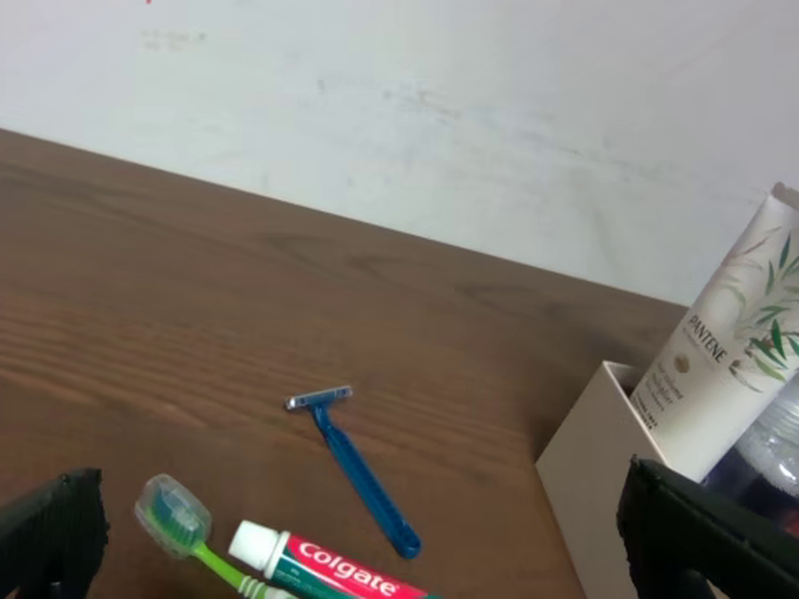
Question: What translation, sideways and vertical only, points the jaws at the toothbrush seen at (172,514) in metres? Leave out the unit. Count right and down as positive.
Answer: [-0.08, 0.12]

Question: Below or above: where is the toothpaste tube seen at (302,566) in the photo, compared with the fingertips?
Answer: below

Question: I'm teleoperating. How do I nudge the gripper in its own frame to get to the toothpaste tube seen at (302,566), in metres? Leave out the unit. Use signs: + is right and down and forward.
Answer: [-0.02, 0.14, 0.09]

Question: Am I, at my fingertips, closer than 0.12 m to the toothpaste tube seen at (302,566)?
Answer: no

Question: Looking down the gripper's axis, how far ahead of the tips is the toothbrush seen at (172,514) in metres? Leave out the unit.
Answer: 0.11

